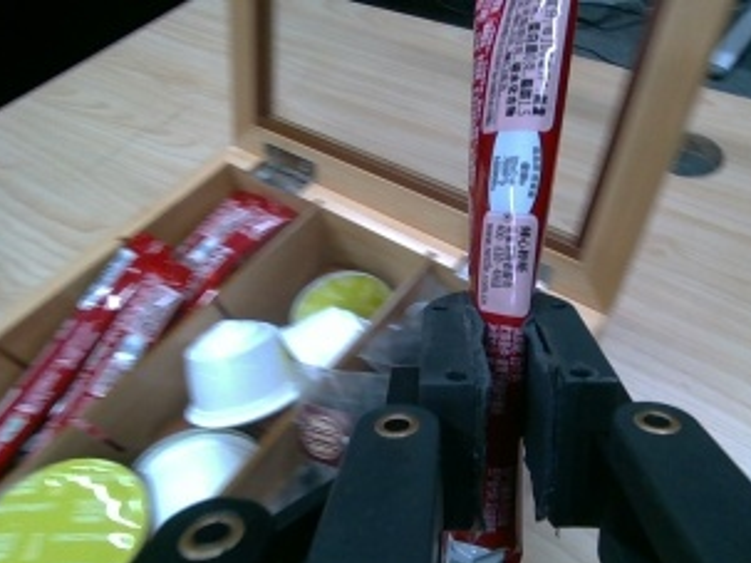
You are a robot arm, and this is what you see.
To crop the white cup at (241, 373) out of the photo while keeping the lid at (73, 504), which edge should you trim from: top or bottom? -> top
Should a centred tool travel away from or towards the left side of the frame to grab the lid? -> towards
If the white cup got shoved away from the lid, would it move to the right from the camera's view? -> yes
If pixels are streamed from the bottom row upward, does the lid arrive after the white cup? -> no
